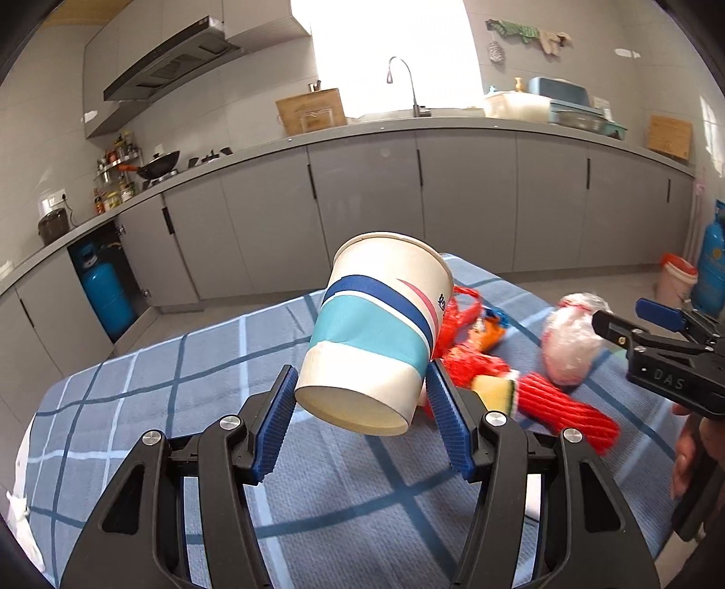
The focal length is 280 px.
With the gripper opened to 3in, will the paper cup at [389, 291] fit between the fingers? yes
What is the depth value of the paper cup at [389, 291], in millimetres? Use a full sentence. The paper cup at [389, 291] appears at a camera distance of 121mm.
